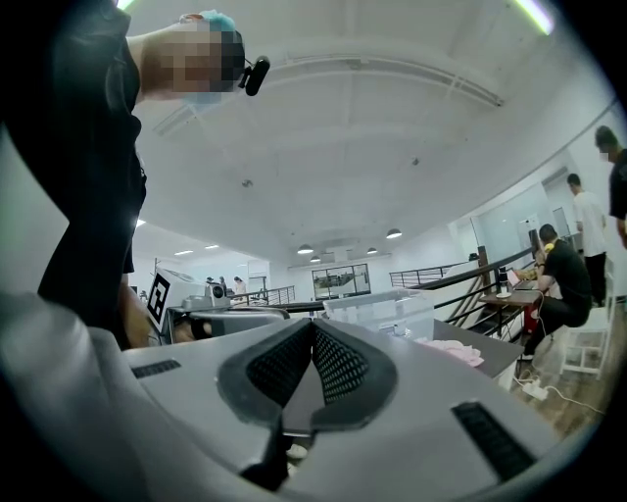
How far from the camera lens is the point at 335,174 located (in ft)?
11.046

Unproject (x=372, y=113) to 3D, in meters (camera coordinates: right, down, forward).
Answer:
(0.975, -2.200, 1.852)

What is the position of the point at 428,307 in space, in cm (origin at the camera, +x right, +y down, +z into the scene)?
(63.5, 34.3, 65.9)

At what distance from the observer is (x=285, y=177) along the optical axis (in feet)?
10.827

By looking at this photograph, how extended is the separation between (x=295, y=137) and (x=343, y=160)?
1181 mm

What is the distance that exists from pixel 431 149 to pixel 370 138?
65.14 inches

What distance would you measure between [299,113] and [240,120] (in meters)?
0.930

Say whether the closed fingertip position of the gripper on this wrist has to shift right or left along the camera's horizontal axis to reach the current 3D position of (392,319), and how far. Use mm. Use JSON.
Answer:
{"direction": "right", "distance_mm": 405}

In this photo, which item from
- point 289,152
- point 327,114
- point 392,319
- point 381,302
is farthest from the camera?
point 289,152

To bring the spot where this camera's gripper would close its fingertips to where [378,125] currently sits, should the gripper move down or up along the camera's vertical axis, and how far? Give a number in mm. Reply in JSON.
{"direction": "up", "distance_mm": 2222}

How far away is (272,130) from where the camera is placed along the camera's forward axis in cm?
208.0

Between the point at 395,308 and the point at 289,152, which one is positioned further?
the point at 289,152

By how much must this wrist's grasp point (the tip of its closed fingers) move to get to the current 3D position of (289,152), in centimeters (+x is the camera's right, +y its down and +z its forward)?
(-47.9, -189.4, 249.7)

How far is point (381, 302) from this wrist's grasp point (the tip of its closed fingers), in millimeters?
1124

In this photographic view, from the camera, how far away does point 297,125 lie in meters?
2.067

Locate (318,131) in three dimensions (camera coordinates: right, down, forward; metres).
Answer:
(0.085, -2.017, 2.227)

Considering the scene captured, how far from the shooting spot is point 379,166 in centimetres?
315.8

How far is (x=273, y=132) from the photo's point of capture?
2.127 meters

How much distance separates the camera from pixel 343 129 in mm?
2205

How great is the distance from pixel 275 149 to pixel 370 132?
1.832m

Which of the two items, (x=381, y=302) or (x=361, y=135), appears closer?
(x=381, y=302)

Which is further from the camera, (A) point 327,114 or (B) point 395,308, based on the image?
(A) point 327,114

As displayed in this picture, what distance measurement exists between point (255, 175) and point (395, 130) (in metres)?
3.055

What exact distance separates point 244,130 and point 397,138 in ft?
9.428

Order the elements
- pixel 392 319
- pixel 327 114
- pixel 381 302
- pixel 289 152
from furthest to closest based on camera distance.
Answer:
1. pixel 289 152
2. pixel 327 114
3. pixel 381 302
4. pixel 392 319

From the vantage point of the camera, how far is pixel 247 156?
8.132 ft

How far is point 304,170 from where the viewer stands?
3.142m
